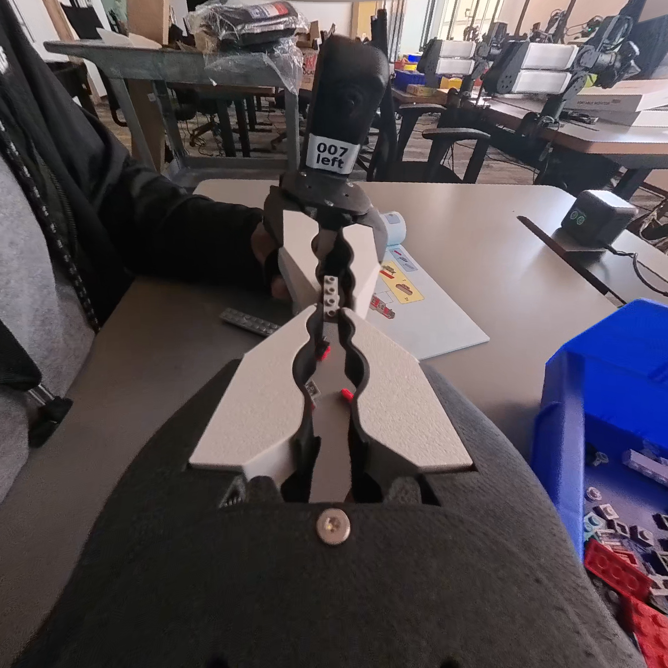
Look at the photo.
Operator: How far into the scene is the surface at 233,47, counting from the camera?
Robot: Approx. 127.5 cm.
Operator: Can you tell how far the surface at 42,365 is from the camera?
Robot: Approx. 20.3 cm.
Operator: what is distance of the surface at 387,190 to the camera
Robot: Approx. 55.9 cm.
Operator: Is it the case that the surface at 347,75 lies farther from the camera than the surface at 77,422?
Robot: No.
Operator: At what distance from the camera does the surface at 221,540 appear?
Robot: Approx. 4.8 cm.
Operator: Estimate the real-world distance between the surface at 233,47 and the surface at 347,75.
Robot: Approx. 166.0 cm.
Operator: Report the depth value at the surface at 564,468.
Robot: Approx. 15.6 cm.
